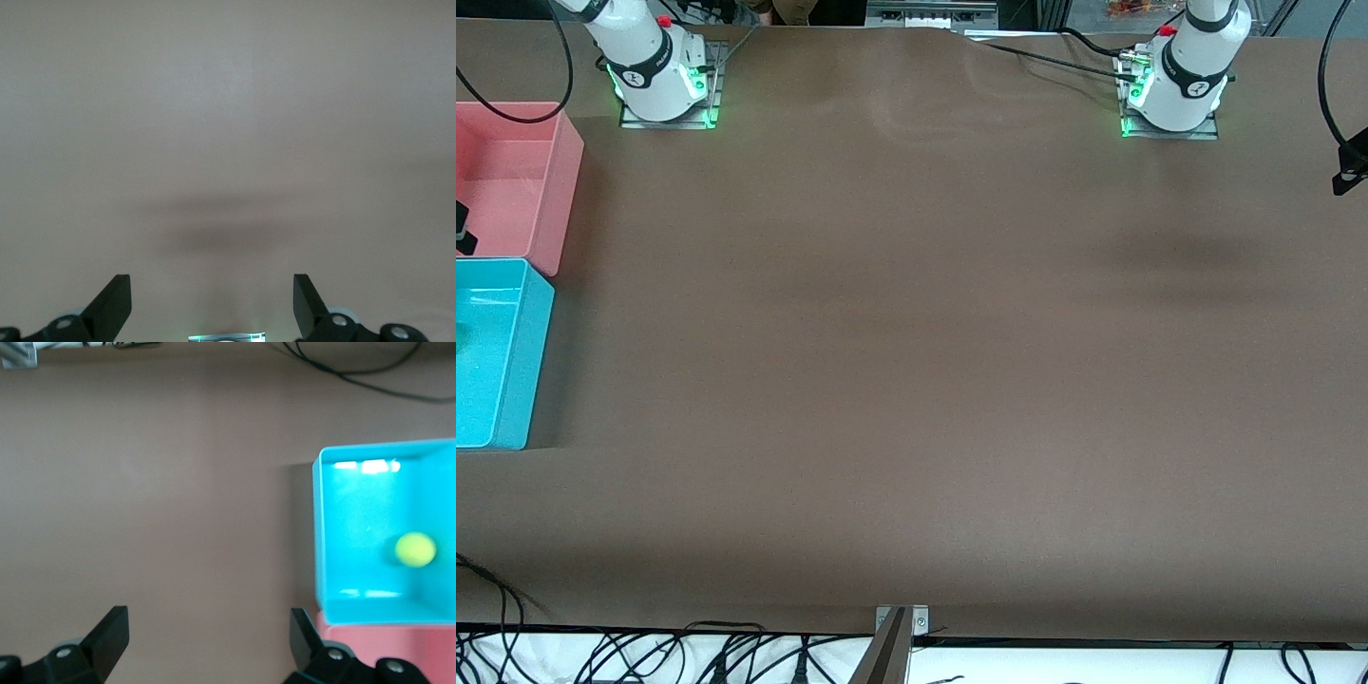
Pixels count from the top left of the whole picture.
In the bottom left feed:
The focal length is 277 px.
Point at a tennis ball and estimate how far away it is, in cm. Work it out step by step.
Pixel: (415, 550)
Opposite edges: (407, 565), (423, 533)
Size in pixels = √((423 - 407)² + (565 - 533)²) = 36 px
Actual size ≈ 6.8 cm
Distance from the camera = focal length · actual size / size in pixels = 277 · 6.8 / 36 = 52.3 cm
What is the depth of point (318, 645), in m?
0.11
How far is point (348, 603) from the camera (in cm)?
55.9
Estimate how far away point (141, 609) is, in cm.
61.3
